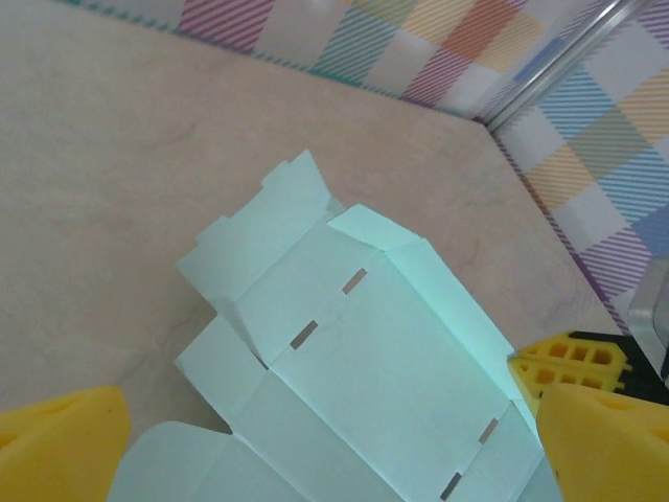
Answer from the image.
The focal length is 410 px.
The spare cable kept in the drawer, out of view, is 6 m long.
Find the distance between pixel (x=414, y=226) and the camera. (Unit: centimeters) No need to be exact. 44 centimeters.
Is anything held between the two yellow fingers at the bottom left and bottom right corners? No, the two fingers are apart and not gripping anything.
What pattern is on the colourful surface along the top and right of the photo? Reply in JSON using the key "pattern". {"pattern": "plaid"}
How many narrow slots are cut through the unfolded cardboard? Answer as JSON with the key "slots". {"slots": 4}
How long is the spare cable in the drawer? 6 m
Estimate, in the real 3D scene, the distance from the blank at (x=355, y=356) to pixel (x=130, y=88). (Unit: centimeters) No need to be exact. 27 centimeters.
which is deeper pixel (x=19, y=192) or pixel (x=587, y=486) Pixel (x=19, y=192).
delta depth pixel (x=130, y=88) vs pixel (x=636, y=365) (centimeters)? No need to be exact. 13 centimeters.
